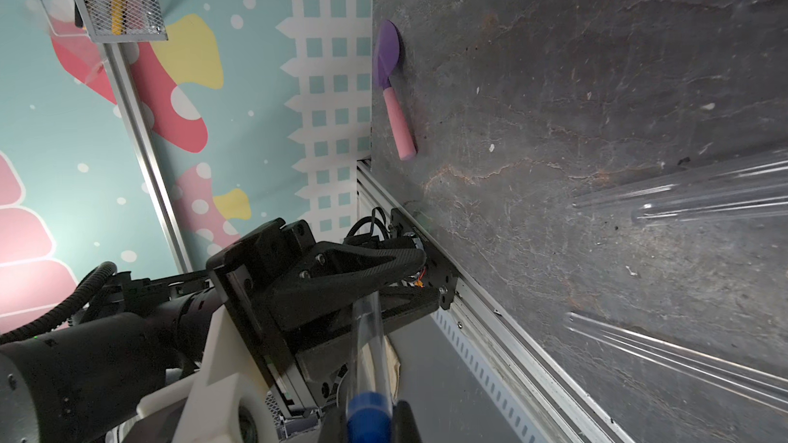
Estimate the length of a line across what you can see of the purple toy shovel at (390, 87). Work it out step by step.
True size: about 20.9 cm
Edges: (381, 23), (402, 159)
Size in pixels = sqrt((402 - 381)^2 + (159 - 23)^2) = 138 px
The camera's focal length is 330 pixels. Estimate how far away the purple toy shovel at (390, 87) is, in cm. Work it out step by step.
Distance from the camera = focal length * true size / size in pixels = 330 * 20.9 / 138 = 50.0 cm
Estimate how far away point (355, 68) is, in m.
0.664
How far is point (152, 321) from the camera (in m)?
0.194
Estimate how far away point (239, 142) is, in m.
0.652
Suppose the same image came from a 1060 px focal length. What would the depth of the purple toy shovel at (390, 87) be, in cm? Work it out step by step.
Distance from the camera = focal length * true size / size in pixels = 1060 * 20.9 / 138 = 160.5 cm
